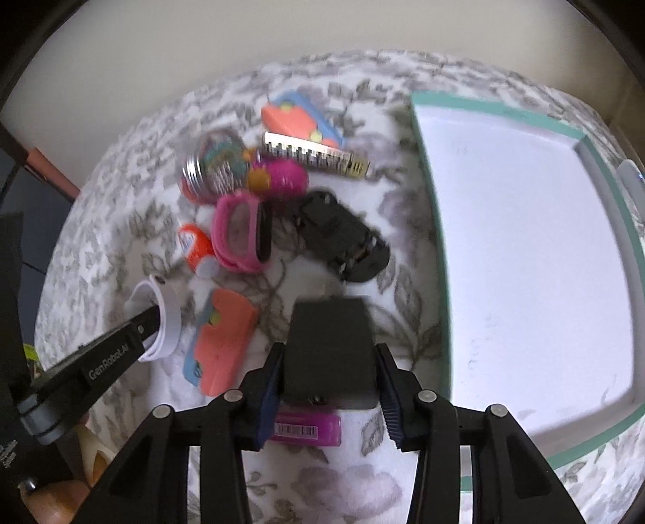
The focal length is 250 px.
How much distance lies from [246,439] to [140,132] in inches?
26.44

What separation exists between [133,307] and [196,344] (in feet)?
0.268

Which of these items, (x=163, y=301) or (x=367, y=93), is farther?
(x=367, y=93)

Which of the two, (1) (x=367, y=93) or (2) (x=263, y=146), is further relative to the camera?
(1) (x=367, y=93)

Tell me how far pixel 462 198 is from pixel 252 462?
24.1 centimetres

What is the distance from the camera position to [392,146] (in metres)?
0.188

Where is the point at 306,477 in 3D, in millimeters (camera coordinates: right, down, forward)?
(-13, 124, 123)

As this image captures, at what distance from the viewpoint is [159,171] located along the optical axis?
270 mm

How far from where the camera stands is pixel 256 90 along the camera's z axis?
28.4 cm

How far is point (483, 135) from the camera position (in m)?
0.171

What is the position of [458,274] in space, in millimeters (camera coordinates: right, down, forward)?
(83, -6, 142)

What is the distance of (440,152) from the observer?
174 mm

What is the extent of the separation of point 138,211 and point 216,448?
325 mm

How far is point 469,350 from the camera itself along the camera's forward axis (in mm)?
127

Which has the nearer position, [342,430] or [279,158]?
[342,430]

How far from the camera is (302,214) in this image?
15.4cm

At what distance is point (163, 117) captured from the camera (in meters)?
0.367
